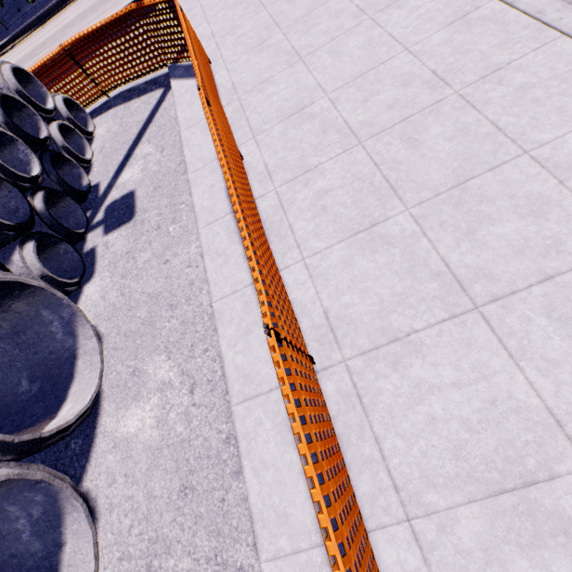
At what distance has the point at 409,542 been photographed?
2133mm

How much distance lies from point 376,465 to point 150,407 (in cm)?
262

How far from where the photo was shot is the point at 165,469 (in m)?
3.17

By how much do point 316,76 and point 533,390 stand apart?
506cm

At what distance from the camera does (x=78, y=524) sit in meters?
3.11

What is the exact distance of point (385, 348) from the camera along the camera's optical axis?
2.73m

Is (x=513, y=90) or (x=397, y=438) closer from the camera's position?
(x=397, y=438)

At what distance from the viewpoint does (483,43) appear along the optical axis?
3.81m

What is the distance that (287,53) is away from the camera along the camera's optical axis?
5.37 m

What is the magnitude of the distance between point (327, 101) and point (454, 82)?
65.6 inches

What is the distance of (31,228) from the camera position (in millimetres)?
4621

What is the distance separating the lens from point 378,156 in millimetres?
3675

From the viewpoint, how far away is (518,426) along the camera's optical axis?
2.18m

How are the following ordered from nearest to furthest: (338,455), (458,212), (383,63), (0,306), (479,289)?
(338,455) < (479,289) < (458,212) < (0,306) < (383,63)

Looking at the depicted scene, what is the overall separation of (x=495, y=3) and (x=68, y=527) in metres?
8.22

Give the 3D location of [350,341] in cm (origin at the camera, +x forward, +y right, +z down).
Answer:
(287, 63, 54)

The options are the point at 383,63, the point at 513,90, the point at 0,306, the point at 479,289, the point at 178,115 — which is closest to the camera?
the point at 479,289

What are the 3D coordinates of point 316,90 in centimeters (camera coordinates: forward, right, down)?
(464, 47, -304)

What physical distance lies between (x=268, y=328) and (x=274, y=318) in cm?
24

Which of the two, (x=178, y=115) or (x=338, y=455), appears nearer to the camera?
(x=338, y=455)

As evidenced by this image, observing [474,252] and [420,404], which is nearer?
[420,404]

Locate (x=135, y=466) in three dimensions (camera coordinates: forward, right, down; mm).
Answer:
(3308, -1683, 2018)

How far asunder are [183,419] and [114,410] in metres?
1.07
